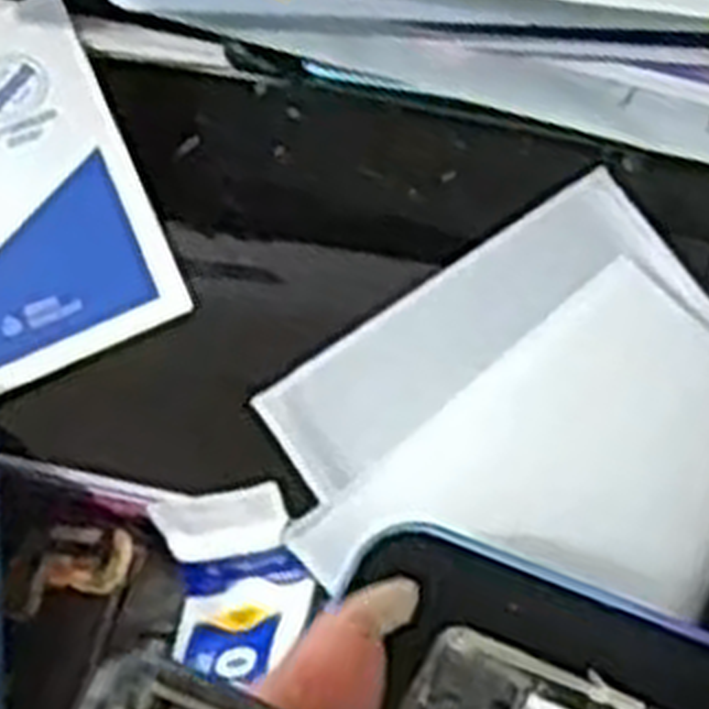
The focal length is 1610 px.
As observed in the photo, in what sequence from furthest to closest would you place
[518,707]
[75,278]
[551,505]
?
[75,278] → [551,505] → [518,707]

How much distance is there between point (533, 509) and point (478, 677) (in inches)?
1.55

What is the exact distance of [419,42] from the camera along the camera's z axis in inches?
12.28

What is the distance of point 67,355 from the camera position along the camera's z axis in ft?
1.080

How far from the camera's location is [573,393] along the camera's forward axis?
0.972 feet

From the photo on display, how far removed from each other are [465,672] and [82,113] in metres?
0.150

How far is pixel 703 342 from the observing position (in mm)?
297

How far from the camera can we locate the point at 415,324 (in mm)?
307

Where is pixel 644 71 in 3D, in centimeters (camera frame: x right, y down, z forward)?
(5.6, -5.4, 30.4)

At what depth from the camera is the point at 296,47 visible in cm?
31.9

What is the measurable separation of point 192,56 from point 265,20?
0.036 meters

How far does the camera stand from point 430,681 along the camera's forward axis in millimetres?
262

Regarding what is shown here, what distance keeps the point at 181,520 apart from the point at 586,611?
0.088 metres

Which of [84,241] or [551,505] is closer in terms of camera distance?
[551,505]

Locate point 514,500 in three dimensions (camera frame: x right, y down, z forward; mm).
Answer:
(29, 26, 291)

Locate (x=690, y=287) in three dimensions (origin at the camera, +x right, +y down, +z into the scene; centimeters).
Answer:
(6.4, -1.2, 30.2)

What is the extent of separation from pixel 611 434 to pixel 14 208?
0.436ft

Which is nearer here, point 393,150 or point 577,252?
point 577,252

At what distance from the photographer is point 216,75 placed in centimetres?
35.3

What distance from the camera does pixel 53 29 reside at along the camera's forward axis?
1.143 ft

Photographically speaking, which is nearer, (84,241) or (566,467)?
(566,467)

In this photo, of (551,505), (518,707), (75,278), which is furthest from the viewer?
(75,278)

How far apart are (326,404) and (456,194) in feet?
0.206
